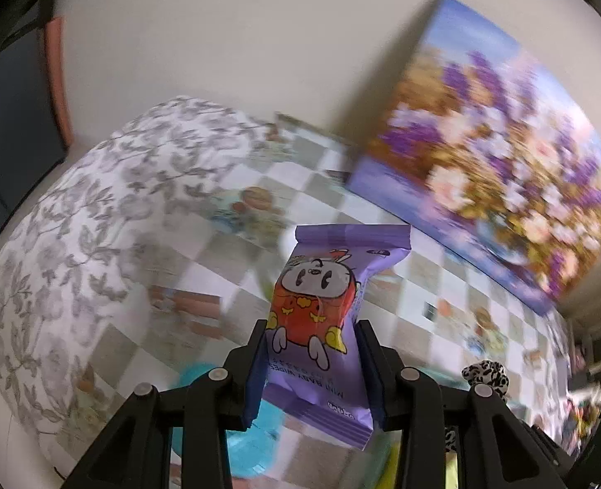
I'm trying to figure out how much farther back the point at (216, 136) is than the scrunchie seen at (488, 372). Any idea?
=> around 28.0 cm
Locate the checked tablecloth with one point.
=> (423, 244)
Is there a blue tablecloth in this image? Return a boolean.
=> false
